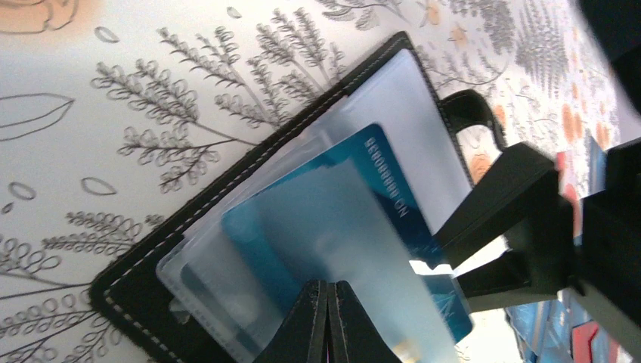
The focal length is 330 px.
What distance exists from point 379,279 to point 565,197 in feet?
0.233

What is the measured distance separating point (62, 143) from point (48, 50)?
2.1 centimetres

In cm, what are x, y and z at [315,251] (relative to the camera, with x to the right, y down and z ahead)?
(-0.2, 2.1, 9.6)

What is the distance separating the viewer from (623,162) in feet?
0.326

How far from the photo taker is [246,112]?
0.102 metres

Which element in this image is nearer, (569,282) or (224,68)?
(224,68)

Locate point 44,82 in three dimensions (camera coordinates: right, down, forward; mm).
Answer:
(-61, -22, 71)

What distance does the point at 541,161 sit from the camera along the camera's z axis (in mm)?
107

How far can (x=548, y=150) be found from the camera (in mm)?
288

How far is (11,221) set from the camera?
6.6 cm

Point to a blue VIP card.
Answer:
(394,198)

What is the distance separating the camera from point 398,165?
102mm

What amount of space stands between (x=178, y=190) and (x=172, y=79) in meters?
0.030

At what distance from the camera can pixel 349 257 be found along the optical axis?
9.9 cm

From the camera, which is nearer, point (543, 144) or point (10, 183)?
point (10, 183)

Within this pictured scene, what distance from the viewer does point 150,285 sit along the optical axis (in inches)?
3.16

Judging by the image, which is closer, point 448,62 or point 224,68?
point 224,68

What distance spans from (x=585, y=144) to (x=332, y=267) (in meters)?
0.415
